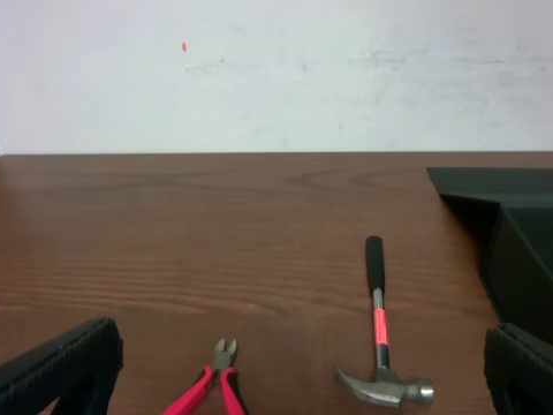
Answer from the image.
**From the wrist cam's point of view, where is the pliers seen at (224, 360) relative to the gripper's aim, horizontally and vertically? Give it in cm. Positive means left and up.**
[5.8, -14.7]

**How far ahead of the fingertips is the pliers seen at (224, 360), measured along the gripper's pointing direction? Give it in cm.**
12.5

